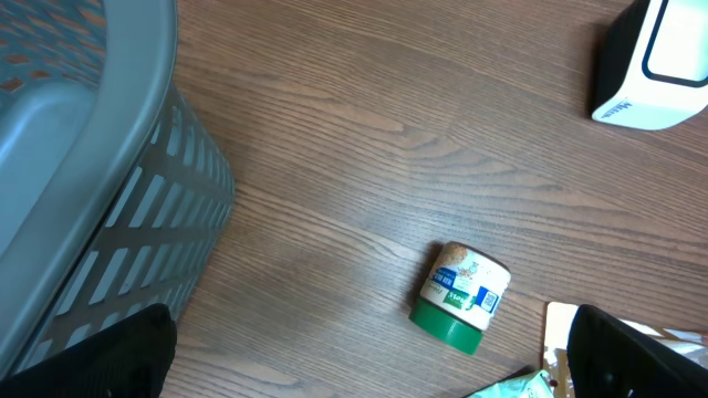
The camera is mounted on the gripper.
In the tool frame, the grey slatted plastic basket located at (141, 197) is offset from the fingertips by 3.6 inches left, 0.2 inches up and 2.7 inches forward.
Measured against the claw, the jar located at (456, 305) lies right.
Looking down the gripper's axis, the fingertips are behind the jar located at (456, 305) by 6.5 inches.
